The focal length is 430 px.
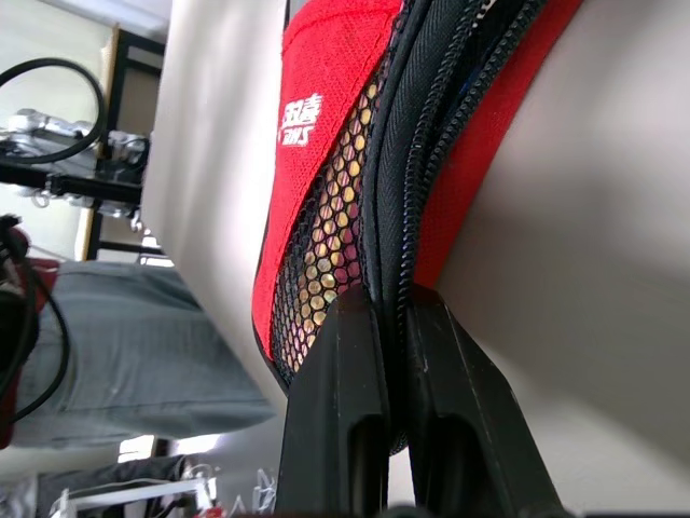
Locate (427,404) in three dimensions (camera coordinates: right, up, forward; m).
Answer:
(0.013, -0.022, 0.063)

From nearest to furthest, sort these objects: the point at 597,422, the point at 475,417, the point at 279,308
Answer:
the point at 475,417 < the point at 597,422 < the point at 279,308

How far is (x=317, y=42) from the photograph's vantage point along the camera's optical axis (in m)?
0.125

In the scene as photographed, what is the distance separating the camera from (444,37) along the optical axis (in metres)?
0.080

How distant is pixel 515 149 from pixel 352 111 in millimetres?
41

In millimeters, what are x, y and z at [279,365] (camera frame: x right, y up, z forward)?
(-19, -33, 133)

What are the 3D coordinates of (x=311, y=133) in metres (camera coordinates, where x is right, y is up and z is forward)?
(-0.008, 0.035, 0.119)

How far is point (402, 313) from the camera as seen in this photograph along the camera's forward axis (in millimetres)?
77

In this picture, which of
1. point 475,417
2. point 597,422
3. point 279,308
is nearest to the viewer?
point 475,417

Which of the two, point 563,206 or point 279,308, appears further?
point 279,308

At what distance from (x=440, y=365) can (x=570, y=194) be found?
53 millimetres

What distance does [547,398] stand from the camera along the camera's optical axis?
0.310ft

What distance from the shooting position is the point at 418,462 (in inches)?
2.64

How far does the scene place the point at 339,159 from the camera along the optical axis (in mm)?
106

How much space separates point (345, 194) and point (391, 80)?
27 millimetres

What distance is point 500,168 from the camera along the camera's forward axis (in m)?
0.106

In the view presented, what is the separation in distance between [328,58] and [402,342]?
0.082 meters

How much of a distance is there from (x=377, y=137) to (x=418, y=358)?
45mm

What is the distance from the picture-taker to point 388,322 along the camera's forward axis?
77 millimetres

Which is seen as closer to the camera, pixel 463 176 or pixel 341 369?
pixel 341 369

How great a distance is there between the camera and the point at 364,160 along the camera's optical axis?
0.092 meters

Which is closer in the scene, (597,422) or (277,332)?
(597,422)

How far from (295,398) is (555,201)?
0.071m
